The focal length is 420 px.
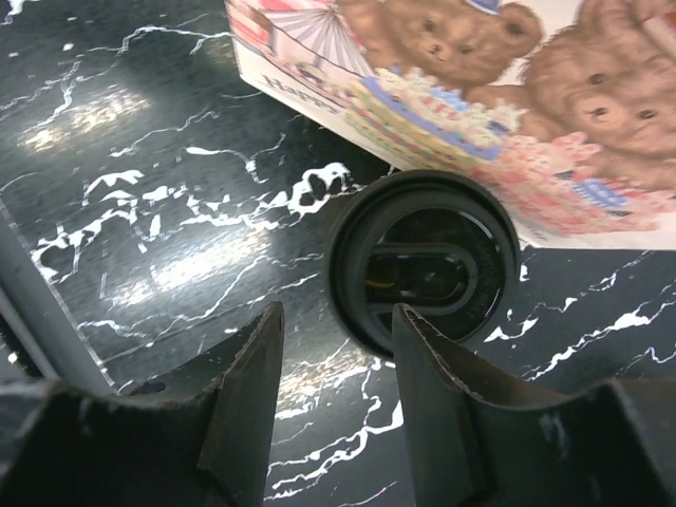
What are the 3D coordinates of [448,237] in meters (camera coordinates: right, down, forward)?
(0.043, -0.009, 0.169)

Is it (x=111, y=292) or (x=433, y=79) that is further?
(x=111, y=292)

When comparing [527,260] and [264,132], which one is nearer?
[264,132]

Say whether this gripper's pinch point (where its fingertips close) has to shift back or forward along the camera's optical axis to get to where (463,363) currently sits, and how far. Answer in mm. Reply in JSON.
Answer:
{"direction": "back", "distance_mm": 59}

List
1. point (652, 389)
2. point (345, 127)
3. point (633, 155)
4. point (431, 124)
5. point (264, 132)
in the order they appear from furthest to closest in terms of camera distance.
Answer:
point (264, 132) > point (345, 127) > point (431, 124) > point (633, 155) > point (652, 389)

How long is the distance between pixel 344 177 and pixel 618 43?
179 millimetres

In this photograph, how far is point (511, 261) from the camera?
17.3 centimetres

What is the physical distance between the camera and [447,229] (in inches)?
6.62

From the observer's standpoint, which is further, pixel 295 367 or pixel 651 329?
pixel 651 329

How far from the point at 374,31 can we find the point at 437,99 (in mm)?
35

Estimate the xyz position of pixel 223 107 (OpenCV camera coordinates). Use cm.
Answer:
(-7.2, -9.1, 24.8)

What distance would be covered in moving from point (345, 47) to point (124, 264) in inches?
7.76

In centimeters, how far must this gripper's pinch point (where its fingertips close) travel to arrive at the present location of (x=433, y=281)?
4.8

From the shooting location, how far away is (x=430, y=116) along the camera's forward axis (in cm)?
16.9

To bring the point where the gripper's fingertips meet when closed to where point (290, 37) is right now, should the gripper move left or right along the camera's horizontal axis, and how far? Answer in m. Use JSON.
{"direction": "left", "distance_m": 0.018}

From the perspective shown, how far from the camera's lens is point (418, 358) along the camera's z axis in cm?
9.7

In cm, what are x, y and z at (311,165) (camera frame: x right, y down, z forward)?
(-2.0, -5.8, 26.1)

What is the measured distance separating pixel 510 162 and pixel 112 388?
283mm

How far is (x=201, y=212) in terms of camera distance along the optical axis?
0.260 meters

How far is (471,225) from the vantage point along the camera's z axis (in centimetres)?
16.9

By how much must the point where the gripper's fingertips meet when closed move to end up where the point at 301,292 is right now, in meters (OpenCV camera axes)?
(-0.025, 0.003, 0.128)

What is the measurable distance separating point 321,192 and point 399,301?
0.116 metres

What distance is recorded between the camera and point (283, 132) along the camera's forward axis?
255 mm

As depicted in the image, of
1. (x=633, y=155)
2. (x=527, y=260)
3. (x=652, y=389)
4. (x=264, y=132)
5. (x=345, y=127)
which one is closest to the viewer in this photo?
(x=652, y=389)

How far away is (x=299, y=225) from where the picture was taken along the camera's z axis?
26.8 centimetres

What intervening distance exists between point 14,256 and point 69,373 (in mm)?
85

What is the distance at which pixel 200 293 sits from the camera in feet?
0.889
